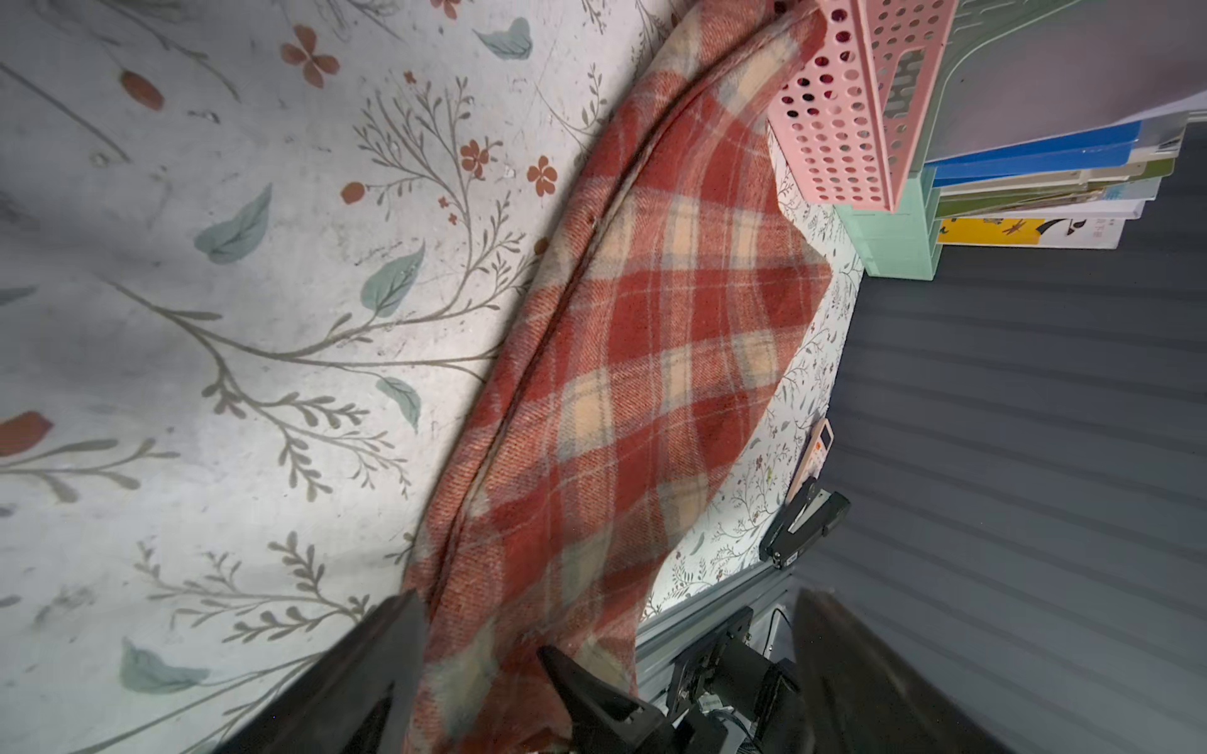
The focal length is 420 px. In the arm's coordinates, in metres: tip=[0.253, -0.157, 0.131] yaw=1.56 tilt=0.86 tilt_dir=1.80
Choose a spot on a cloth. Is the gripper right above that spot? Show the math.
Cloth: pixel (655, 336)
Where the gripper would land: (386, 452)
Gap right in the picture ≈ 0.168 m
Gap up in the picture ≈ 0.020 m
Picture right, in the arm's axes = (cos(yaw), sin(yaw)) = (cos(1.56), sin(1.56)) = (0.011, 1.000)
Picture up, in the arm's axes = (-sin(yaw), cos(yaw)) = (-1.000, 0.011)
Move = gap right × picture right + gap up × picture up = 0.168 × (0.011, 1.000) + 0.020 × (-1.000, 0.011) = (-0.018, 0.168) m
New position = tip + move = (0.253, -0.157) + (-0.018, 0.168) = (0.235, 0.011) m
Length of the move = √((-0.018)² + 0.168²) = 0.169 m
Lined up (within 0.02 m)? 0.169 ≥ 0.02, so no
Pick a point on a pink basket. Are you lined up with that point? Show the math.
Pink basket: pixel (848, 145)
Where the gripper would land: (386, 452)
Gap right in the picture ≈ 0.348 m
Gap up in the picture ≈ 0.143 m
Picture right, in the arm's axes = (cos(yaw), sin(yaw)) = (cos(1.56), sin(1.56)) = (0.011, 1.000)
Picture up, in the arm's axes = (-sin(yaw), cos(yaw)) = (-1.000, 0.011)
Move = gap right × picture right + gap up × picture up = 0.348 × (0.011, 1.000) + 0.143 × (-1.000, 0.011) = (-0.139, 0.350) m
New position = tip + move = (0.253, -0.157) + (-0.139, 0.350) = (0.114, 0.193) m
Length of the move = √((-0.139)² + 0.350²) = 0.377 m
Lined up (within 0.02 m)? 0.377 ≥ 0.02, so no
